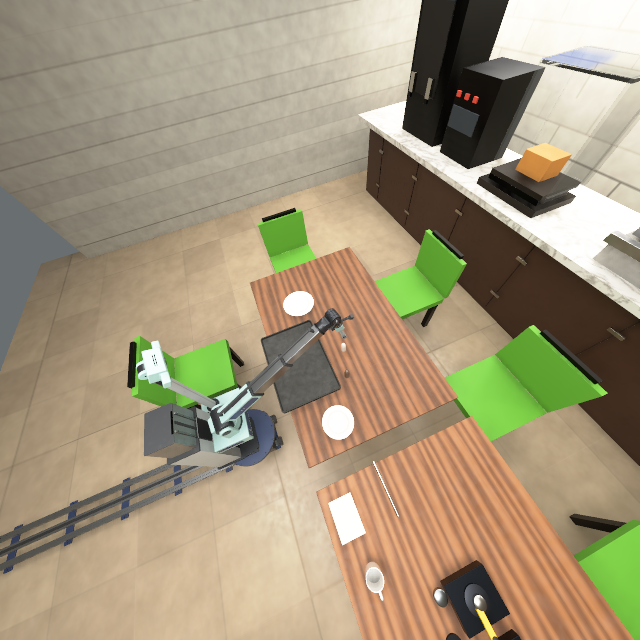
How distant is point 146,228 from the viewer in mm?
3909

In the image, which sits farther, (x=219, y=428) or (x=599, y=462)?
(x=599, y=462)

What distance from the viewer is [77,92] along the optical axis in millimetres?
2616

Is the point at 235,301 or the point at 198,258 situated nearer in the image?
the point at 235,301

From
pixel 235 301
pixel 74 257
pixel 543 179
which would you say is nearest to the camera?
pixel 543 179

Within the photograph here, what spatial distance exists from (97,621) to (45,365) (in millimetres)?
2634

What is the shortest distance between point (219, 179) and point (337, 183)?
6.621ft

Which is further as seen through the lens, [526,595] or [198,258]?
[198,258]

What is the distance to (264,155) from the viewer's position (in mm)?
3739

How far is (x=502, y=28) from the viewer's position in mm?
2697

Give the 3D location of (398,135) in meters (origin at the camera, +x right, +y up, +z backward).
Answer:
(0.940, 2.209, -2.883)

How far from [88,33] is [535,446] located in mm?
5605

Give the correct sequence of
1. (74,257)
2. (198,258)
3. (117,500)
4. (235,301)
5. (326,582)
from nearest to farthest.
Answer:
1. (326,582)
2. (117,500)
3. (235,301)
4. (198,258)
5. (74,257)

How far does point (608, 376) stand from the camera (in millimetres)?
1816

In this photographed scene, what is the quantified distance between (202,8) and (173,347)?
3.617 m

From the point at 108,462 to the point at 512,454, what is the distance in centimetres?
355.6

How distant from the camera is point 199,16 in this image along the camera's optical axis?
253.4 centimetres

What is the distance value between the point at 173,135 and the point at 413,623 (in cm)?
490.0

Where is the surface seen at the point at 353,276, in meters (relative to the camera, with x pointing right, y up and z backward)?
(0.298, 0.387, -2.144)

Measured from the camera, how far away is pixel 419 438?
2.092m

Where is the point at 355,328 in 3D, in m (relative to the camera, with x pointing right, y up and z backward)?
(0.274, -0.066, -1.859)

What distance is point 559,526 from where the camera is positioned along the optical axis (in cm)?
171.3

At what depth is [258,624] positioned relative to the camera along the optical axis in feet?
5.269
